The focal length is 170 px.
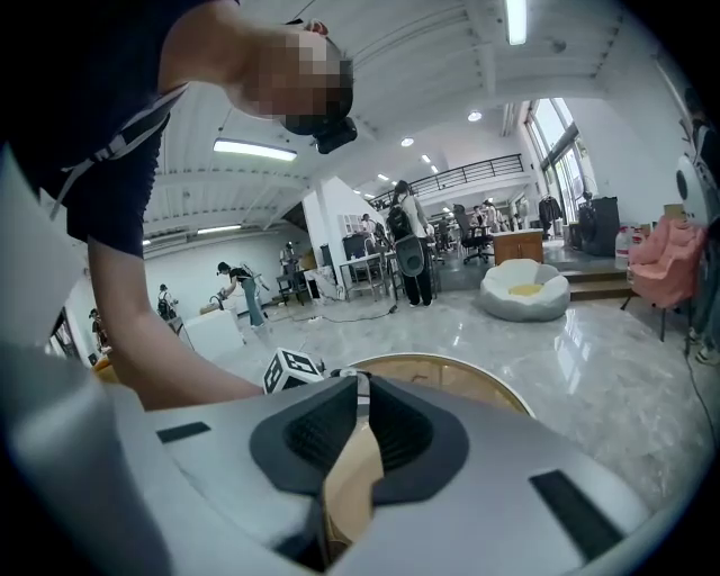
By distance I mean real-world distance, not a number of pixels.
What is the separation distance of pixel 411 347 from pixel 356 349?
520 mm

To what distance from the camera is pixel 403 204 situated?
1.847 m

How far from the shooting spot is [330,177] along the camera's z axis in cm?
320.0

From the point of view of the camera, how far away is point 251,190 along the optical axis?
3.105 m

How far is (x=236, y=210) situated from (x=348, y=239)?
322.3 cm

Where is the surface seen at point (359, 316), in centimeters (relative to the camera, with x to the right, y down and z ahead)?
(-4.1, 39.8, 243.6)

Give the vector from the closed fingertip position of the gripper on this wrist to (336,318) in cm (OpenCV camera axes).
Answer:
(-38.4, 40.6, 247.5)

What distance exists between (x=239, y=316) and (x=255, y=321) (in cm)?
245.0

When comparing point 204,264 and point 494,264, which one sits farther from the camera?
point 204,264

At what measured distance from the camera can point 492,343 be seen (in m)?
1.087

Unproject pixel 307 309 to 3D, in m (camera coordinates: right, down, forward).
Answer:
(-1.179, 0.448, 3.555)

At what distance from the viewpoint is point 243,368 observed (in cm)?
158.1

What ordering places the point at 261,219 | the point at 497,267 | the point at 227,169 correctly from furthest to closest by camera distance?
the point at 261,219, the point at 227,169, the point at 497,267

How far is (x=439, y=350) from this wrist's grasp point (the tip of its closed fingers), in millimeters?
1353

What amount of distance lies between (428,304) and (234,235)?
566.5 cm

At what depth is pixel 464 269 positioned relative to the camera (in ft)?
8.289

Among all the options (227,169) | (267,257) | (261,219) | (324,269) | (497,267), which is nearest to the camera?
(497,267)

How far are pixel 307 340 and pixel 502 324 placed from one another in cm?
211.5

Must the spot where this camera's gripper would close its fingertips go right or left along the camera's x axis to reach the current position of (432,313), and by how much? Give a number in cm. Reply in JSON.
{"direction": "right", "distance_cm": 85.2}

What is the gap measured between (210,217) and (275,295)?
9.958 feet

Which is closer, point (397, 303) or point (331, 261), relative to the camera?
point (397, 303)

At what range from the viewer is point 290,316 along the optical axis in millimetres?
3308

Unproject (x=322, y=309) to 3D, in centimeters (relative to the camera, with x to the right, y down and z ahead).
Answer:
(-78.5, 40.8, 327.3)

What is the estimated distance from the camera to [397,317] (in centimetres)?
207.1

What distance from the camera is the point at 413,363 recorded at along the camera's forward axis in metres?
0.501

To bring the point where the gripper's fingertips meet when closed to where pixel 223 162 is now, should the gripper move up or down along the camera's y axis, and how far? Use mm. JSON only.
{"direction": "up", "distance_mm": 2138}

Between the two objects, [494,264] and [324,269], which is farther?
[324,269]
